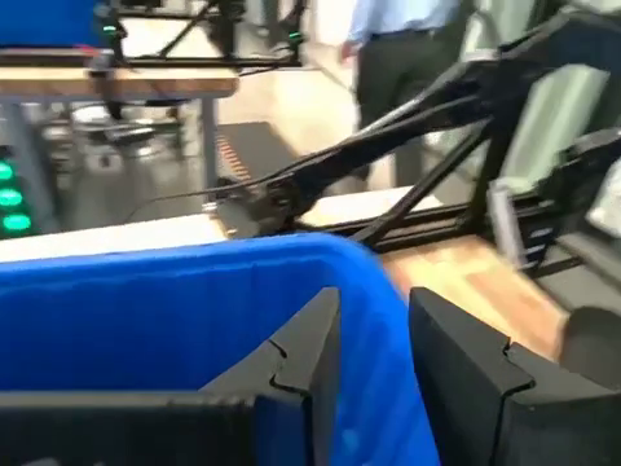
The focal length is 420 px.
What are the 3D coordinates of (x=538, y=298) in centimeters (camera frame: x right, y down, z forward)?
(35.0, 10.0, 61.2)

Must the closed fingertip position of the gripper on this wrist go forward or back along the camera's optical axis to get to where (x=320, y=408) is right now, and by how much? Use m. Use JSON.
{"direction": "back", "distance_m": 0.041}

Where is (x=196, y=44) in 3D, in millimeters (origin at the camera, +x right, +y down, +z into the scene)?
(-451, -749, 1708)

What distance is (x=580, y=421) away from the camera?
0.136 ft

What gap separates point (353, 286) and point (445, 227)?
46.5 cm

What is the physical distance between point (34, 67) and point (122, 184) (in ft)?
2.98

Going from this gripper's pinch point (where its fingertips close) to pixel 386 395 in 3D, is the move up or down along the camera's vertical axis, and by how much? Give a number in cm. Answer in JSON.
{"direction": "down", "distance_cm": 9.1}

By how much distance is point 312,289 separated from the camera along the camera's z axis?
1.126 ft

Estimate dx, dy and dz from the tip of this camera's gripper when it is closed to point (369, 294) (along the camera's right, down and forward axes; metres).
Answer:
(0.024, 0.025, 0.194)

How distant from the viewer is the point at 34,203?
1.52m

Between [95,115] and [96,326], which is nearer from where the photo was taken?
[96,326]

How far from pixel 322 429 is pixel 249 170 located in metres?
2.78

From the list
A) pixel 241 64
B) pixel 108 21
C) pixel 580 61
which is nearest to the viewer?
pixel 580 61

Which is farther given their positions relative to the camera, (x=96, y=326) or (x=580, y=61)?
(x=580, y=61)

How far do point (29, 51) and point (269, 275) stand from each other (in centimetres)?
159.4

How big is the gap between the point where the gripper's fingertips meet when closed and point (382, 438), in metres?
0.22

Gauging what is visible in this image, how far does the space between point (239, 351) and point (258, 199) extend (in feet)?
0.79

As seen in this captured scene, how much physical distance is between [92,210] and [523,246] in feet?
6.08

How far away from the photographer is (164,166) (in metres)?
2.46

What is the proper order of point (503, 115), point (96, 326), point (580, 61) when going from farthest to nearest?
1. point (503, 115)
2. point (580, 61)
3. point (96, 326)

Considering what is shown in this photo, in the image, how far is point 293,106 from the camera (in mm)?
3896

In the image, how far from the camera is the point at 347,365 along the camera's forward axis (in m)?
0.33

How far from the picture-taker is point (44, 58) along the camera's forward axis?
55.72 inches

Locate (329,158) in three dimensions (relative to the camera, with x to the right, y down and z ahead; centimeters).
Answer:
(2.4, -9.1, 51.5)

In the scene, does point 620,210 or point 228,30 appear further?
point 620,210

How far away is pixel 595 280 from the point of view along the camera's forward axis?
2.12m

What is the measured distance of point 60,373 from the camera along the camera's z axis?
0.31 metres
